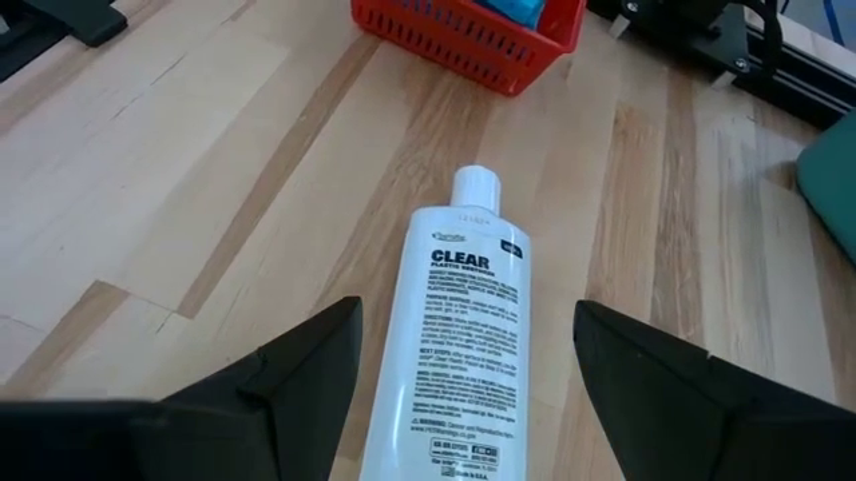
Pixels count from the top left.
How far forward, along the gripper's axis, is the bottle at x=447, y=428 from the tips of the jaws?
3.7 cm ahead.

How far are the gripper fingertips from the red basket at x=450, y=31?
About 22.5 cm straight-line.

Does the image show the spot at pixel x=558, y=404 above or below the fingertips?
The spot at pixel x=558, y=404 appears below the fingertips in the image.

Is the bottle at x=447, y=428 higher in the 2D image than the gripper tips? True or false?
False.

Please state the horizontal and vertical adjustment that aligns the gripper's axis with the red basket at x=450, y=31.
Go 0.3 cm right and 8.5 cm up.

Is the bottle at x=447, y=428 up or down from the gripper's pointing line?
Move down.

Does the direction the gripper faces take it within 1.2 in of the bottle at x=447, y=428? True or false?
false

